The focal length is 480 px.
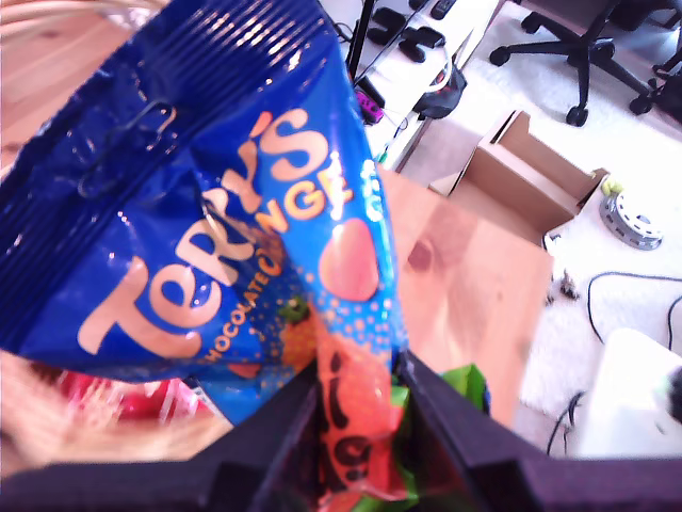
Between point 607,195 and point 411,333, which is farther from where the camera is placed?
point 607,195

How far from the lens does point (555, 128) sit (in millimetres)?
1736

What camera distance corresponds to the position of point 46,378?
27.1 cm

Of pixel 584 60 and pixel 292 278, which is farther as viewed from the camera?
pixel 584 60

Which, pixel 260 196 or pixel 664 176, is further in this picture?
pixel 664 176

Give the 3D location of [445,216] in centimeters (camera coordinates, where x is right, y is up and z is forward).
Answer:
(9.7, 4.5, 47.7)

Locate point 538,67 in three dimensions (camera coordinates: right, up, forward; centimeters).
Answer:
(76.2, 77.6, 194.0)

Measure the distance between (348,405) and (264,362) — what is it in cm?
2.7

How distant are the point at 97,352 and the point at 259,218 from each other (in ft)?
0.156

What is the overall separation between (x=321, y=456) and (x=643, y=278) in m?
1.562

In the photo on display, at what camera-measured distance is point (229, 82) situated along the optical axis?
0.126m

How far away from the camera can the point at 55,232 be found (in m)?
0.131

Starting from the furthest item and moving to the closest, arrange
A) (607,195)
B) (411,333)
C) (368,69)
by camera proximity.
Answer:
(607,195) → (368,69) → (411,333)

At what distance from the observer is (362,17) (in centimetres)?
92.4

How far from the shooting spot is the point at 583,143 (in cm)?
172.0

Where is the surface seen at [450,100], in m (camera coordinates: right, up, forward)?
(0.287, 0.453, 1.361)

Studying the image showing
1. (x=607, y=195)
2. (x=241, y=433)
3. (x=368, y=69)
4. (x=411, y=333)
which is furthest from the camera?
(x=607, y=195)

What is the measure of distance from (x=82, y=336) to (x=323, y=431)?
2.25 inches

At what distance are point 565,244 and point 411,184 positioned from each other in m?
1.090

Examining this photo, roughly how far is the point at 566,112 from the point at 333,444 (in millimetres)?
1978

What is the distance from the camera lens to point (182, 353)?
0.111 m

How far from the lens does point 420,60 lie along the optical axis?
121.2 centimetres

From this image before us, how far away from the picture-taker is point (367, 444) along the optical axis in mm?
101
